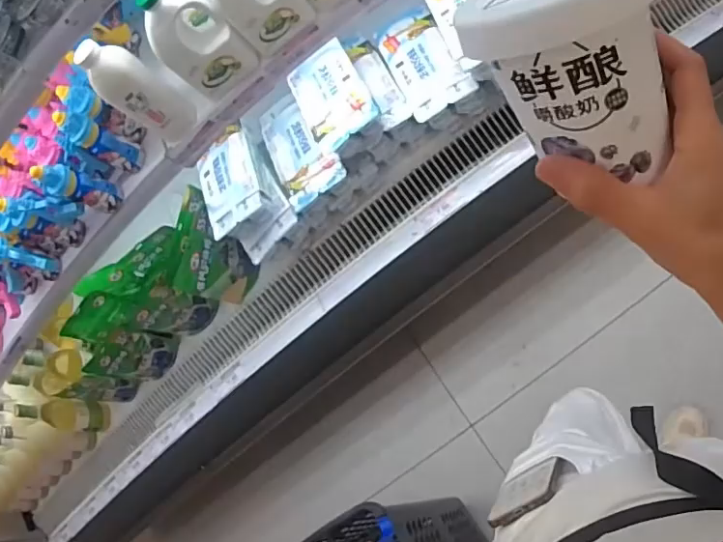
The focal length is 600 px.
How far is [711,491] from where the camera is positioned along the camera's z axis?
366 mm

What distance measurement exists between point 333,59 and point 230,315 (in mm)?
584

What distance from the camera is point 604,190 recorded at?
25.5 centimetres

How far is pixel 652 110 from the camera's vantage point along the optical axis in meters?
0.246

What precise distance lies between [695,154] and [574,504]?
13.35 inches

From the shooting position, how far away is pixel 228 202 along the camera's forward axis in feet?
3.699

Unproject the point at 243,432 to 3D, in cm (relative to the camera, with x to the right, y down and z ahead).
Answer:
(-33.0, 41.2, 151.9)

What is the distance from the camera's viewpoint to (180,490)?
5.596ft

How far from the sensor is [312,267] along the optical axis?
4.058 feet

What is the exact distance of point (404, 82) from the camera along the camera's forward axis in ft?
3.602

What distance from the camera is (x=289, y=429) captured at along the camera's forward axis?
1.565 m

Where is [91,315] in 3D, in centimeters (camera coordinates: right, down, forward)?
(-64.9, 9.9, 129.8)

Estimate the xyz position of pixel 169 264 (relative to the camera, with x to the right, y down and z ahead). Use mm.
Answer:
(-399, -13, 1176)

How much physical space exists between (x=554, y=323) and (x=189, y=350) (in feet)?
2.880

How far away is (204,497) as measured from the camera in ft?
5.596
